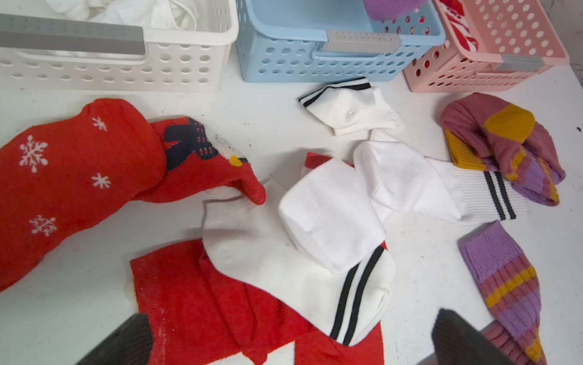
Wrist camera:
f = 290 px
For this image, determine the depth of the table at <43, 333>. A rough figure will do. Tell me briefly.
196 millimeters from the camera.
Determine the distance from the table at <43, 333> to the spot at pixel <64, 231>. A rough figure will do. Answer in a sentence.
I'd say 61 millimeters.
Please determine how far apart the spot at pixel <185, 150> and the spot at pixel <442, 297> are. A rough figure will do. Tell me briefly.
Somewhere around 281 millimeters.
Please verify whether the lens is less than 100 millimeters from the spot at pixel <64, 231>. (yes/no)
no
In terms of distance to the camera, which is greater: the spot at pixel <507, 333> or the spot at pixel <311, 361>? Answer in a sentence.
The spot at pixel <507, 333> is further.
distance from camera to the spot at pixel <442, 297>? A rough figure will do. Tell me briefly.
About 300 millimeters.
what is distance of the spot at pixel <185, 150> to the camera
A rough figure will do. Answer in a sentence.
The camera is 230 millimeters from the spot at pixel <185, 150>.
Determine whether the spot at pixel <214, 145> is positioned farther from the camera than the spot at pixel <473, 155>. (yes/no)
no
